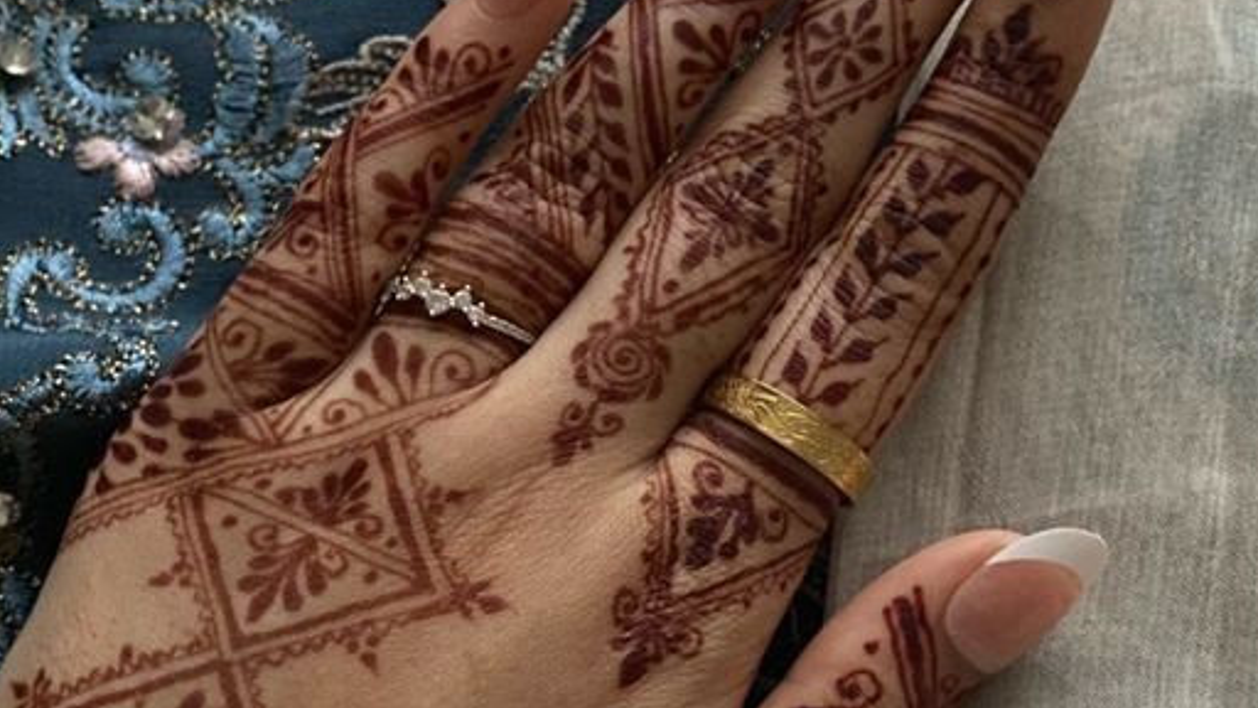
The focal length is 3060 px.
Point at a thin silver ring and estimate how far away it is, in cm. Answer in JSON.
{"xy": [448, 303], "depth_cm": 33.7}
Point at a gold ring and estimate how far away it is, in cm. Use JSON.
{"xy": [792, 428], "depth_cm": 32.6}
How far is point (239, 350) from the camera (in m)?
0.338
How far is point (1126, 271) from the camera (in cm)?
32.0
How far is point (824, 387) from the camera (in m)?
0.326
